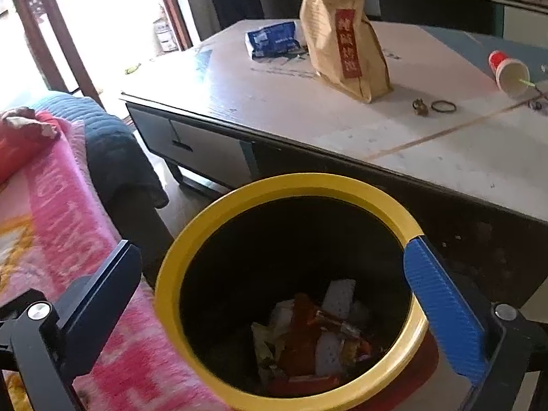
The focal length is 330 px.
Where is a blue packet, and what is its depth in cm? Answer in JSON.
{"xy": [270, 41], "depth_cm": 94.4}
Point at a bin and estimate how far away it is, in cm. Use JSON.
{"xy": [282, 236], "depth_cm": 40.6}
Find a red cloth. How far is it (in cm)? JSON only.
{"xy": [16, 139], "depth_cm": 48.6}
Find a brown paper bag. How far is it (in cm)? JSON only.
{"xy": [346, 53], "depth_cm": 59.0}
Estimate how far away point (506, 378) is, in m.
0.040
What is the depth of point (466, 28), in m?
1.344
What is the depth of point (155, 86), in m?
1.009
